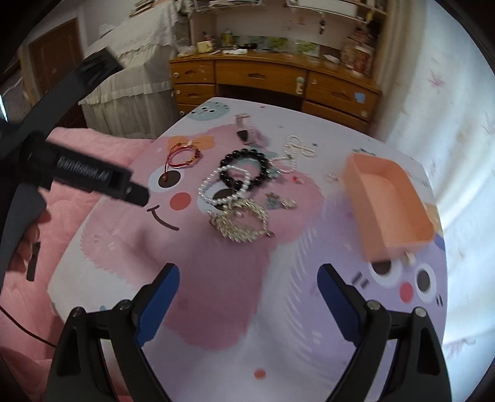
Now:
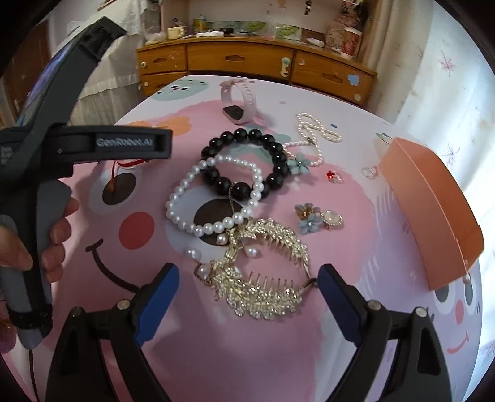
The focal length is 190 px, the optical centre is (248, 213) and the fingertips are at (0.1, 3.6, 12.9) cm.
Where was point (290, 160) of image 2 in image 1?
[271, 169]
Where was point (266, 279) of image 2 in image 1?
[242, 225]
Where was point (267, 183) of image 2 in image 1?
[253, 181]
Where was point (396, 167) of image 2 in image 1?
[349, 174]
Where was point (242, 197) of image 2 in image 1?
[238, 187]
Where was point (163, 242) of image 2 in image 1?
[195, 207]
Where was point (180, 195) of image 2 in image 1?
[206, 185]
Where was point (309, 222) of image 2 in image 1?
[272, 203]
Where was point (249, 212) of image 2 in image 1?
[240, 195]
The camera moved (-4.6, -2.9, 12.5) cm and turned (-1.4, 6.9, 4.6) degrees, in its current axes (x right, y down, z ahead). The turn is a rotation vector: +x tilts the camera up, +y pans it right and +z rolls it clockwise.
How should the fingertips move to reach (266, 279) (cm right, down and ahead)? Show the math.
Same point in image 1: (242, 225)
Lens distortion: small
Corrected for the turn = (242, 225) rotated by (1.4, -6.9, -4.6) degrees = (220, 222)
Shift in y = 222 − 279 = -57 px
Pixels from centre = 222 − 213 = 9 px
Depth = (focal length × move down − pixels from centre × move ahead) ÷ shift = (190 × (-2.9) − 9 × 12.5) ÷ (-57) = (-551 − 112.5) ÷ (-57) = -663.5 ÷ (-57) = 11.6 cm
Right of the camera ≈ 1.1 cm
Down from the camera ≈ 4.3 cm
From the fingertips = (right, down, depth) − fingertips = (1.1, 4.3, 11.6) − (0.1, 3.6, 12.9) = (1.0, 0.7, -1.3) cm
If I closed now, would that point be between the fingertips? yes
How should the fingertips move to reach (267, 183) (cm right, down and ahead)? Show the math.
Same point in image 1: (253, 181)
Lens distortion: small
Corrected for the turn = (253, 181) rotated by (1.4, -6.9, -4.6) degrees = (227, 177)
Shift in x = 227 − 267 = -40 px
Pixels from centre = 227 − 248 = -21 px
Depth = (focal length × move right − pixels from centre × move ahead) ÷ shift = (190 × (-4.6) − (-21) × 12.5) ÷ (-40) = (-874 − (-262.5)) ÷ (-40) = -611.5 ÷ (-40) = 15.3 cm
Right of the camera = (x − centre x) × depth ÷ focal length = (267 − 248) × 15.3 ÷ 190 = 1.5 cm
Down from the camera = (y − centre y) × depth ÷ focal length = (183 − 213) × 15.3 ÷ 190 = -2.4 cm
From the fingertips = (right, down, depth) − fingertips = (1.5, -2.4, 15.3) − (0.1, 3.6, 12.9) = (1.4, -6.0, 2.4) cm
If I closed now, would that point be between the fingertips? no
